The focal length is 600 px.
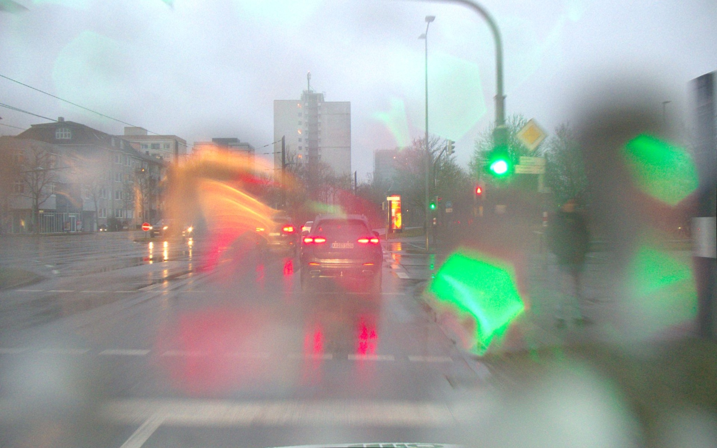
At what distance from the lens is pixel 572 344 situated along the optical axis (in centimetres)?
683

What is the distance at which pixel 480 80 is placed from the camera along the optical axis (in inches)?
425

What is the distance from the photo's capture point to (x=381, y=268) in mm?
12745

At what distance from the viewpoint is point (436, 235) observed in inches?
436

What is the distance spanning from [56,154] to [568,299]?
8188cm

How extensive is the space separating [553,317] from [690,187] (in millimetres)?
40447

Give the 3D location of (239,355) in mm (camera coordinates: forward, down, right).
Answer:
(6953, 1482, -1440)

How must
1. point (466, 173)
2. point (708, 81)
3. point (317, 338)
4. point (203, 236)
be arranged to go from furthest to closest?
point (203, 236), point (317, 338), point (466, 173), point (708, 81)

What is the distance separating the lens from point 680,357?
222 inches

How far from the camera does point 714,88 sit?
6.33 meters

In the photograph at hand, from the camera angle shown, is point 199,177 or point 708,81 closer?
point 708,81

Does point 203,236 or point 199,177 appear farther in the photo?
point 199,177

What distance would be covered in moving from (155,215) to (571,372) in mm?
43595

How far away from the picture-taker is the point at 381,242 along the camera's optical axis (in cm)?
1280

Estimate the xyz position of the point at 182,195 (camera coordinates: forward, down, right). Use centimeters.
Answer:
(4618, -182, -1395)

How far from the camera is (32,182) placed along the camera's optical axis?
240 ft

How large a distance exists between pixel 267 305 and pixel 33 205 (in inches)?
2831

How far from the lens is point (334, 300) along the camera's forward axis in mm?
12658

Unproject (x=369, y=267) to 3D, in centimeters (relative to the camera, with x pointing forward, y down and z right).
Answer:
(1264, 95, 11)

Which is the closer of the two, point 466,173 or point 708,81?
point 708,81

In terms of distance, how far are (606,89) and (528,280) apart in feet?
11.2

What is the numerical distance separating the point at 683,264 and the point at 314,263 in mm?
12107

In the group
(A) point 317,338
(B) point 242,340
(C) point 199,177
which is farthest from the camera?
(C) point 199,177
